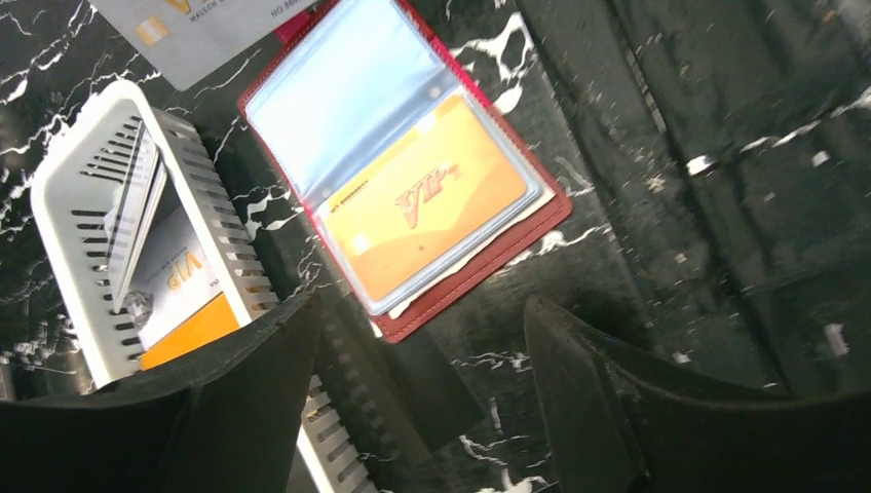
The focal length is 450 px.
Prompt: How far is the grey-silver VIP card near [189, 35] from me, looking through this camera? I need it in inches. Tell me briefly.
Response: It's about 7.6 inches away.

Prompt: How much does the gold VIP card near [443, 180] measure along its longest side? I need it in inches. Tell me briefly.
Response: I'd put the gold VIP card near [443, 180] at 3.4 inches.

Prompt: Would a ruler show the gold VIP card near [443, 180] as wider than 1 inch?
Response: Yep.

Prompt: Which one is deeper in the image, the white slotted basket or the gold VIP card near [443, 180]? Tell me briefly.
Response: The white slotted basket is more distant.

